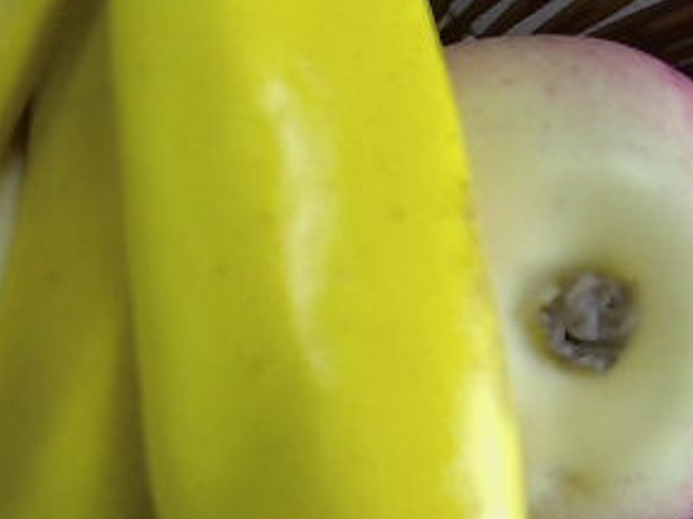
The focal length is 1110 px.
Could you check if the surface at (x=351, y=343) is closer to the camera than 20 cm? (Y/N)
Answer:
Y
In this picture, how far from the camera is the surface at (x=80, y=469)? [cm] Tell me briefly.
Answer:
12.9 cm, roughly.
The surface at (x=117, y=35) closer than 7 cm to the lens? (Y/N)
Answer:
N
